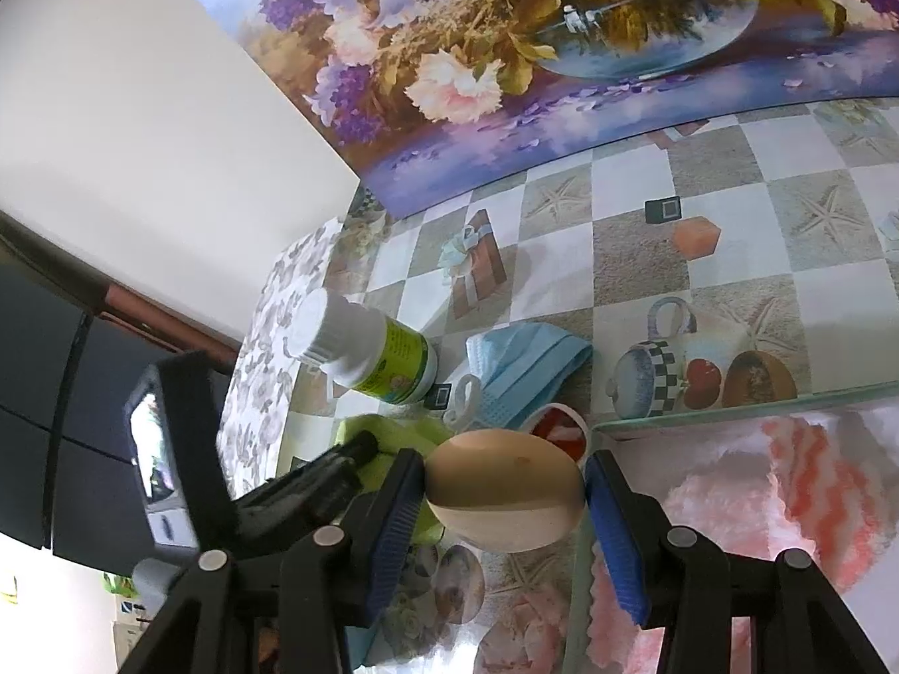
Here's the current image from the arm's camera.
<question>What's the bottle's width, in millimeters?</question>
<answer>54</answer>
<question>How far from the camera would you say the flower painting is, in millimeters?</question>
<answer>237</answer>
